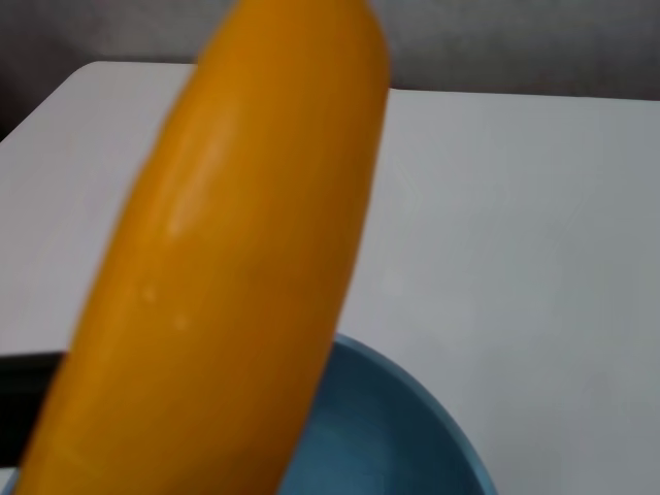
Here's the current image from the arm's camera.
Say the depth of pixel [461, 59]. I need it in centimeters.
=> Looks like 51.4 centimeters.
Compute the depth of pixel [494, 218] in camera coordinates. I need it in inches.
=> The camera is 15.9 inches from pixel [494, 218].
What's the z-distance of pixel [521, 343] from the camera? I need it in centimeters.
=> Estimated at 34.4 centimeters.
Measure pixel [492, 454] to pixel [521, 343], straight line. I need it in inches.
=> Straight line: 2.5 inches.
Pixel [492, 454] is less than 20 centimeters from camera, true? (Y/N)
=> N
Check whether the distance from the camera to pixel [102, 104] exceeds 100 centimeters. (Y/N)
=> N
